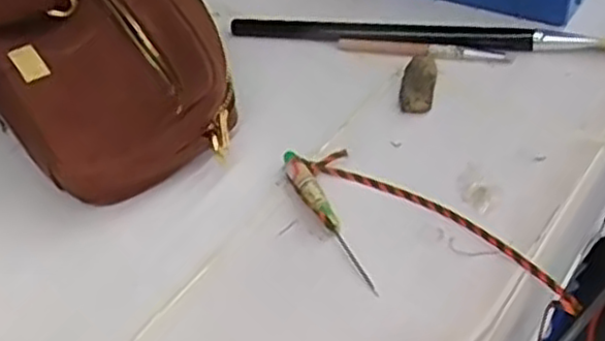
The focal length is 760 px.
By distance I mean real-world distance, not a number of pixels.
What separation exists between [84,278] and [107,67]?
13.3 centimetres

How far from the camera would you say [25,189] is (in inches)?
19.67

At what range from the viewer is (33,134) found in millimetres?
483

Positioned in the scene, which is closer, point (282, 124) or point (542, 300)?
point (542, 300)

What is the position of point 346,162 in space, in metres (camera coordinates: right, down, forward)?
(0.028, -0.005, 0.474)

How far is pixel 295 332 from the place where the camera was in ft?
1.322

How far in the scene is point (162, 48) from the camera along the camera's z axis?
0.489m

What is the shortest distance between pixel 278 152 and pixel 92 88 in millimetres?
120

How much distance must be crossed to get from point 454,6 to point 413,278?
27.7 centimetres

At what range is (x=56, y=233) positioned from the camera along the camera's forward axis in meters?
0.466

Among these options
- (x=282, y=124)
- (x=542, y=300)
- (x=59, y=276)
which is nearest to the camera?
(x=542, y=300)

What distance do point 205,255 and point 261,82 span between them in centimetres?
14.5

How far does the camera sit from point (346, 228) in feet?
1.431

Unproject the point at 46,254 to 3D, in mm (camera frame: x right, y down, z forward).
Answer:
(-146, 48, 458)

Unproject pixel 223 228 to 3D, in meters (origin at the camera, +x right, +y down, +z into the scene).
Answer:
(-0.046, 0.034, 0.460)

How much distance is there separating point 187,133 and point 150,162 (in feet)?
0.092

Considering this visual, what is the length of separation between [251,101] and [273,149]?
0.043m

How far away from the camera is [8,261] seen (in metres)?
0.459

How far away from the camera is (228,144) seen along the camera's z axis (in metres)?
0.481

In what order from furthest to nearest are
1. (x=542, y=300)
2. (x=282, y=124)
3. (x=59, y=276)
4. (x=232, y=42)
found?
1. (x=232, y=42)
2. (x=282, y=124)
3. (x=59, y=276)
4. (x=542, y=300)

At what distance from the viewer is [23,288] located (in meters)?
0.446

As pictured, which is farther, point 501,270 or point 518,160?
point 518,160
